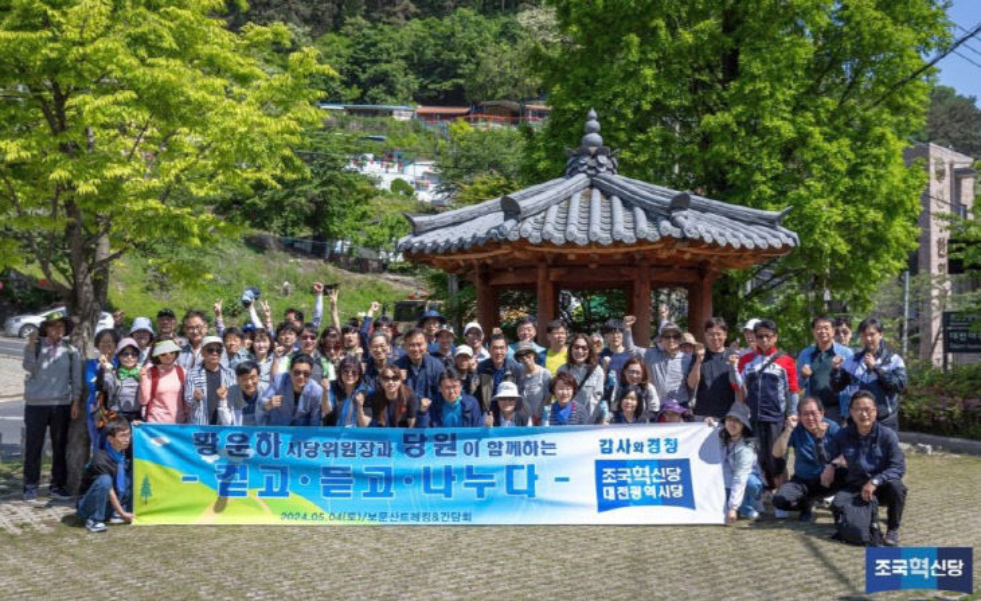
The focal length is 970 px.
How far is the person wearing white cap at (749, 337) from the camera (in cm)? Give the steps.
Edge pixels: (751, 318), (745, 354)
Actual size ≈ 39.4 cm
Apparent size = √((751 − 745)² + (354 − 318)²) = 36 px
Distance = focal length × actual size / apparent size = 970 × 39.4 / 36 = 1061.6 cm
